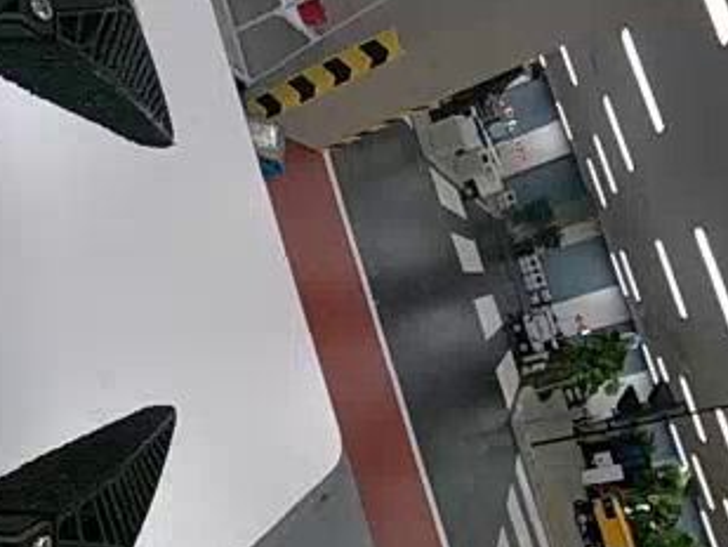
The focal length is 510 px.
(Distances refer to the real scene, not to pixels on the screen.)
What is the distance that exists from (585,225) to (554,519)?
18.308ft

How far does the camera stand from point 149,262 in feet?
1.46

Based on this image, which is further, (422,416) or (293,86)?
(422,416)

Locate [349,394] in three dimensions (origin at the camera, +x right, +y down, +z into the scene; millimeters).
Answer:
(-70, 616, 2601)

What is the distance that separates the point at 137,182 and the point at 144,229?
4.6 centimetres

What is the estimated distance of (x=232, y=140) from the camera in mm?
631

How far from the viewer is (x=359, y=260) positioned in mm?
3355

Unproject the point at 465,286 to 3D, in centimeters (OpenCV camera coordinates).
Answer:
(128.2, 16.3, 643.5)

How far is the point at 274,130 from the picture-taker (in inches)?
93.11

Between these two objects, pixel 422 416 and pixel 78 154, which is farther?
pixel 422 416

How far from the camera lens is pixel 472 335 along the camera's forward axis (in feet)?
19.36

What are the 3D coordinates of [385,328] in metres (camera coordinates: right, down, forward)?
(0.144, 0.370, 3.430)

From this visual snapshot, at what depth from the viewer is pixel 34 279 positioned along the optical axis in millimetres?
343

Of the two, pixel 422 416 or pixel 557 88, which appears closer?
pixel 422 416

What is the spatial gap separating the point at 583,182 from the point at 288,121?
332.39 inches

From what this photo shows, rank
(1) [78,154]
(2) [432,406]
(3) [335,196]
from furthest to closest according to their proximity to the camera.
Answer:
(2) [432,406] > (3) [335,196] > (1) [78,154]

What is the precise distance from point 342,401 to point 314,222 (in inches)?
39.58

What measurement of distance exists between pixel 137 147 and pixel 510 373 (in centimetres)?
732.9

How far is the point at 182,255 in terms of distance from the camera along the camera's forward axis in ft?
1.59

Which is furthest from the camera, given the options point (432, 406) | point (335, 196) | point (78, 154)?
point (432, 406)

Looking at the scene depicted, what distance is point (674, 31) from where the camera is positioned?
4393 millimetres

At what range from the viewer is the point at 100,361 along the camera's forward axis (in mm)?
369

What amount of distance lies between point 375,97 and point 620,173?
6.76 meters
